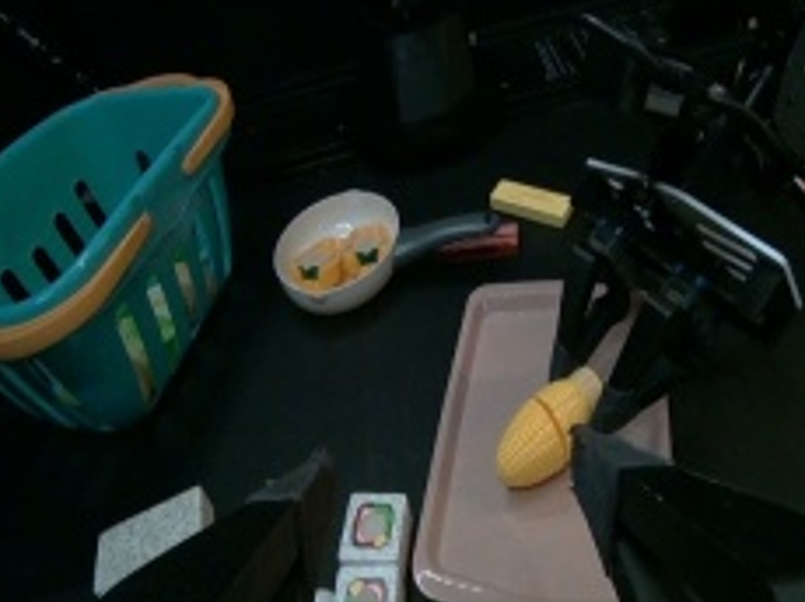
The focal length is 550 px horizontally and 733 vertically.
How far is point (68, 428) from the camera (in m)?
0.46
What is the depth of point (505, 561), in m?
0.32
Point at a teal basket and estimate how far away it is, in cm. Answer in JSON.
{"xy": [113, 250], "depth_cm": 37.2}
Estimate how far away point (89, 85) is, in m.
0.83
